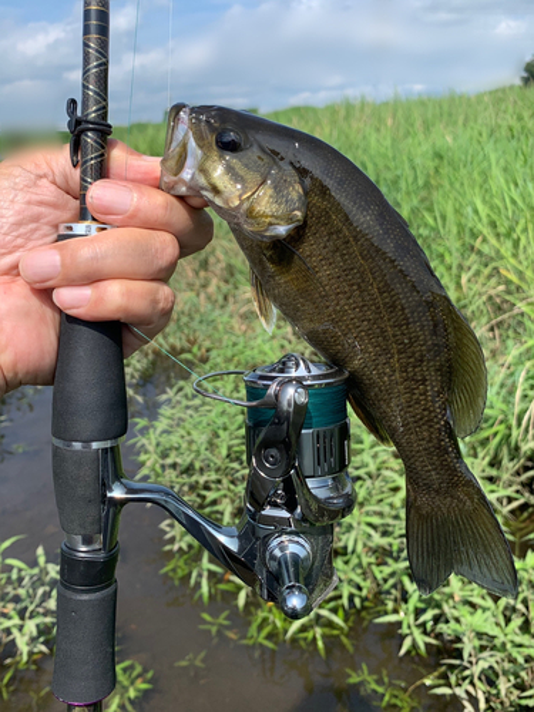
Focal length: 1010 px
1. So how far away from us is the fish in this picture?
roughly 0.405 metres
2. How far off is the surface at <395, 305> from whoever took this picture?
roughly 0.404 metres
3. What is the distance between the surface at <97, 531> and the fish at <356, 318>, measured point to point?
roughly 0.142 metres
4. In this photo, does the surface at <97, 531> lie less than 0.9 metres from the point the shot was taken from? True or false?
true
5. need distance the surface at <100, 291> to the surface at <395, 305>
roughly 0.132 metres
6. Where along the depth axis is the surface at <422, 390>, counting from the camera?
roughly 0.416 metres
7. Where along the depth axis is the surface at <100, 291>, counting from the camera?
roughly 0.445 metres
